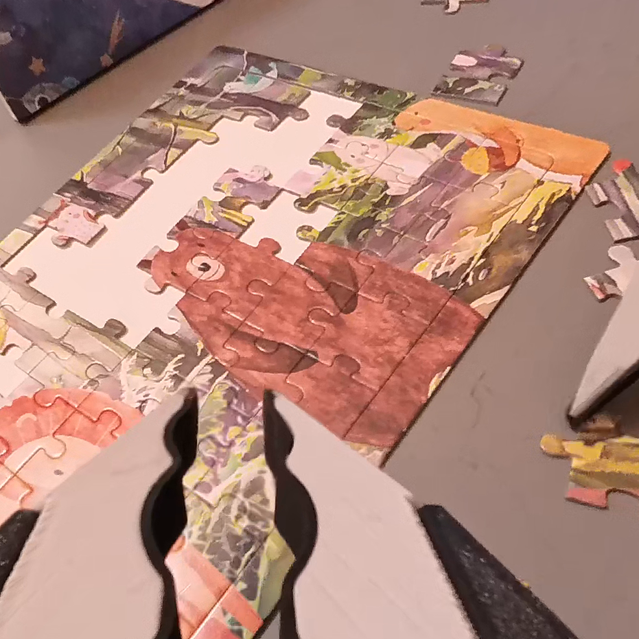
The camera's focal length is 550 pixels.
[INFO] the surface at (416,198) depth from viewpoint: 0.26 m.
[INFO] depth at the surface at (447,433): 0.19 m.
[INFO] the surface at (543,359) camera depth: 0.21 m.
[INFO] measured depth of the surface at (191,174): 0.29 m.
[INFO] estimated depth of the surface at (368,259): 0.24 m.
